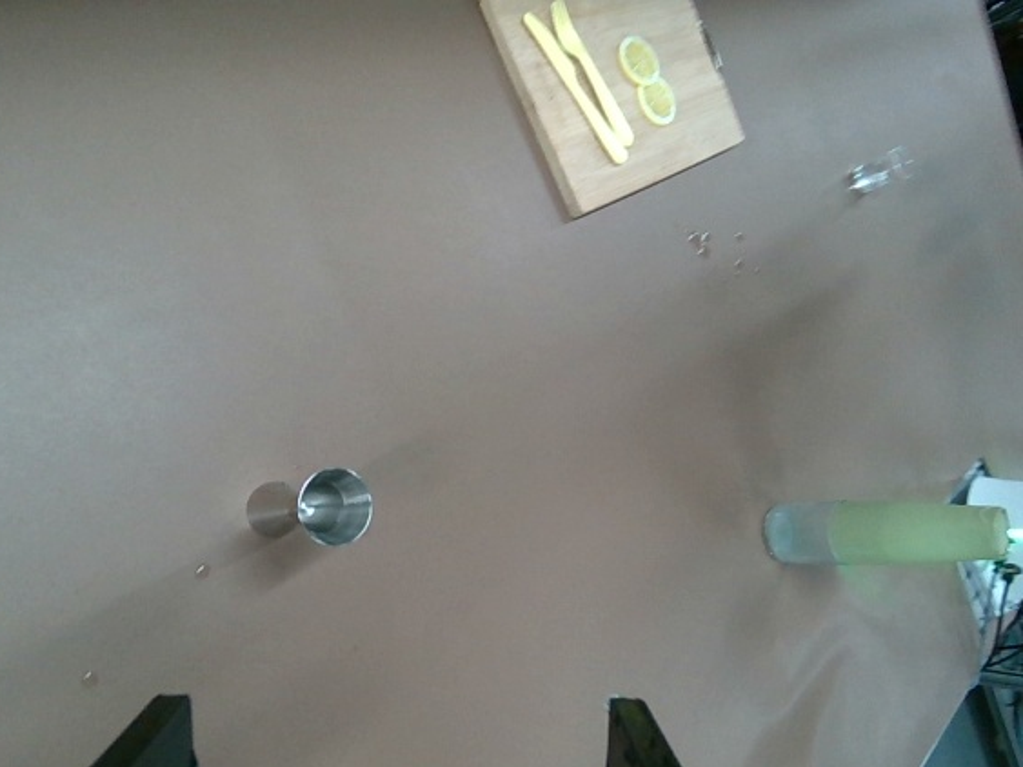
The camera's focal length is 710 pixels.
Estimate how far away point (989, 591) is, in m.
1.106
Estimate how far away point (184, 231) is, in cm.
50.5
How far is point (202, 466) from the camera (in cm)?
49.5
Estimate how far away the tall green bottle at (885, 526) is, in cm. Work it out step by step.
Real size ≈ 6.4 cm
Endpoints: (885, 502), (885, 564)
Apparent size = 564 − 502 = 62 px
Distance = focal length × real size / apparent size = 710 × 6.4 / 62 = 73.3 cm
